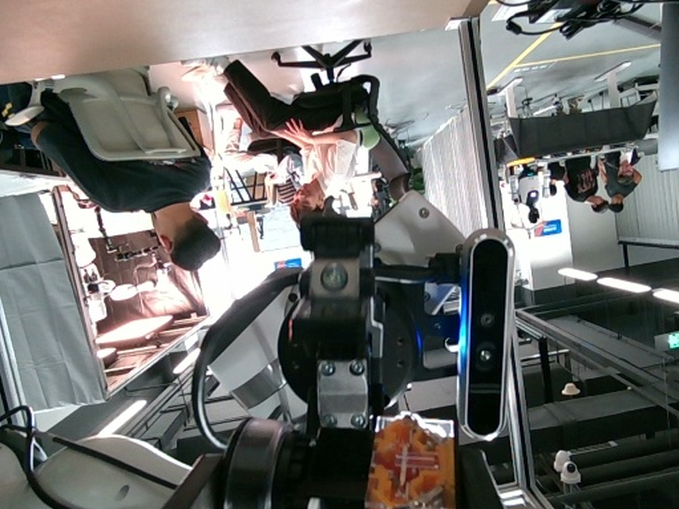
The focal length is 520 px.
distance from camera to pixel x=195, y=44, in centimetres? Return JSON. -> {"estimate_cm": 111.7}
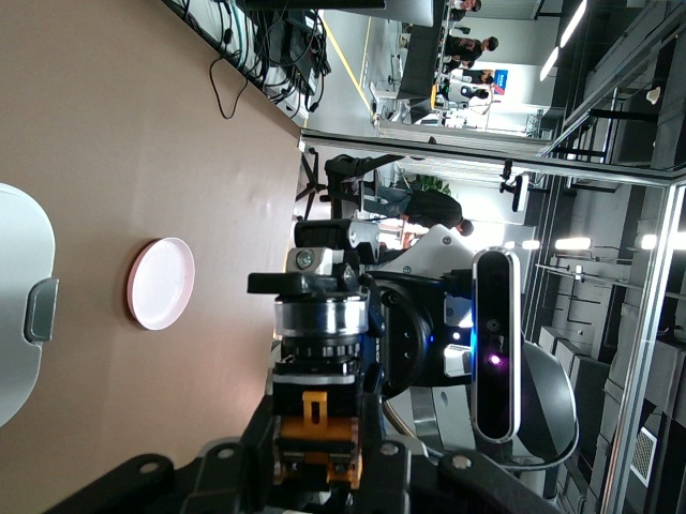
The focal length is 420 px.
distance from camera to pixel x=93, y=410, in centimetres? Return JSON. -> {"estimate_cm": 70.9}
